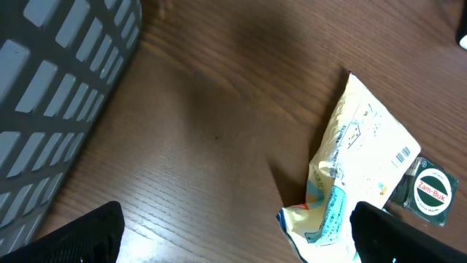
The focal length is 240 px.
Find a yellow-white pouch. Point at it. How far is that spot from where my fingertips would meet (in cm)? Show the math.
Where the fingertips would meet: at (232, 215), depth: about 9.5 cm
Yellow-white pouch: at (368, 150), depth: about 24.9 cm
Forward = object depth - fingertip depth = 24.9 - 9.5 = 15.4 cm
Right of the fingertips: about 14.2 cm
Down from the fingertips: about -1.4 cm
Distance = sqrt(forward^2 + right^2 + down^2) = sqrt(15.4^2 + 14.2^2 + (-1.4)^2) = 21.0 cm
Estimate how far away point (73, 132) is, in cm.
17.8
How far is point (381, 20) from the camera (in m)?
0.316
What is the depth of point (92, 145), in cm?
24.5
